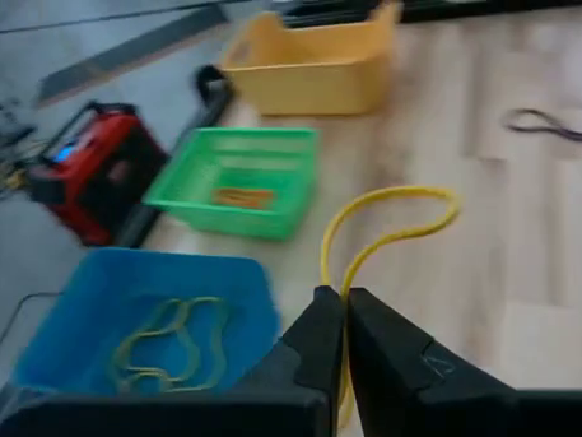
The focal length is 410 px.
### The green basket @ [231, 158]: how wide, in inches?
6.4 in.

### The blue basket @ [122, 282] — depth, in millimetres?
395 mm.

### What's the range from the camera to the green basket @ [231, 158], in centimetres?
47.6 cm.

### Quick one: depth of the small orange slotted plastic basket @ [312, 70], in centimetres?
44.8 cm.

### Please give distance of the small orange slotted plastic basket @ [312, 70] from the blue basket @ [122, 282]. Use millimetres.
294 mm.

